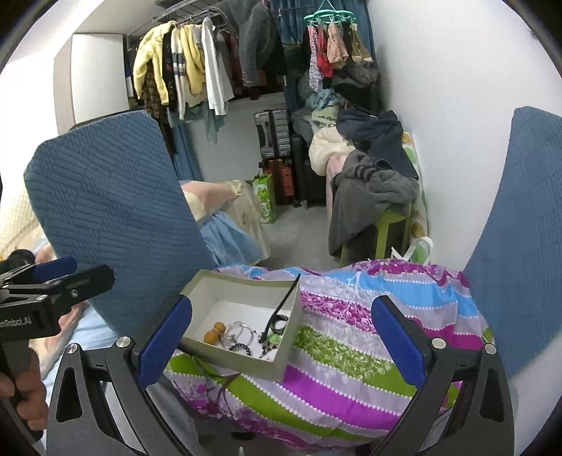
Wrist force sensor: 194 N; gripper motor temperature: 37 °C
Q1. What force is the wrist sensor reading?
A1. 194 N

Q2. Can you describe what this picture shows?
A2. A gripper with blue-lined jaws is held over a striped bed with an open box of small items on it, with hanging clothes and a pile of laundry behind.

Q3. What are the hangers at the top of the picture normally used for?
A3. Hanging up clothes

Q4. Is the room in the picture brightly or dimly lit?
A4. The room is brightly lit.

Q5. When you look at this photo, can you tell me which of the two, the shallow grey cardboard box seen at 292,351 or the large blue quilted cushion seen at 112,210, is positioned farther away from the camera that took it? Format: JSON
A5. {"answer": "shallow grey cardboard box"}

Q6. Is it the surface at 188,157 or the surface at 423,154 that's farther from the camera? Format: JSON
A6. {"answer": "surface at 188,157"}

